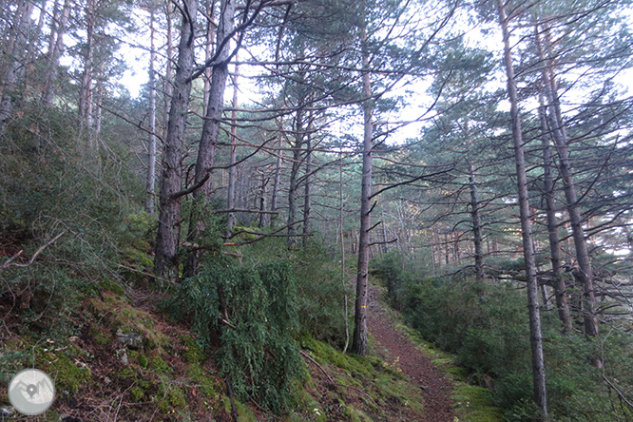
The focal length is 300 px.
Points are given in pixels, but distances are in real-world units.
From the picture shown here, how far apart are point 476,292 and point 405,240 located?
1788 cm

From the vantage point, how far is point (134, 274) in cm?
474

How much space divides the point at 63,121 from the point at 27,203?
1.00 m

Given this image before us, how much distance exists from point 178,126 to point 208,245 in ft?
6.77

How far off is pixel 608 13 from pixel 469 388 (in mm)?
10016

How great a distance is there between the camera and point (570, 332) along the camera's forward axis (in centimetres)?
802

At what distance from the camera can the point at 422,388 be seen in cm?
775

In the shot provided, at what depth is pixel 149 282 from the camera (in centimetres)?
481

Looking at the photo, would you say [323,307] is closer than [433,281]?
Yes

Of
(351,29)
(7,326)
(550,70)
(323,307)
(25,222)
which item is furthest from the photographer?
(550,70)

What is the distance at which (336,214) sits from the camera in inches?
918

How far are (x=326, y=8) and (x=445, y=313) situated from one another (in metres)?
11.0

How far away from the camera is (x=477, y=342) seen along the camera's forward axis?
341 inches

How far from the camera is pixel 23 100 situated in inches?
122

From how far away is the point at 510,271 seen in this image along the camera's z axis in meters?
12.2

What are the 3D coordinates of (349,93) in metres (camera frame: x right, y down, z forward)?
(0.66, -2.38, 6.12)

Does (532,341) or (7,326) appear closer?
(7,326)

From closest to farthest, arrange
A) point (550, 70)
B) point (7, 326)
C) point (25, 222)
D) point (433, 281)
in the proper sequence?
point (7, 326), point (25, 222), point (550, 70), point (433, 281)

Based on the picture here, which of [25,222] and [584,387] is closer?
[25,222]

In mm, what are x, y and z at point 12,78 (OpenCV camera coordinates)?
(-3526, -1540, 3506)

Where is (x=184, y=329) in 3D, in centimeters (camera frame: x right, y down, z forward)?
(-174, 157, 400)

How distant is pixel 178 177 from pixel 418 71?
4.50 metres

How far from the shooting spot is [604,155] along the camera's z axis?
26.0 ft
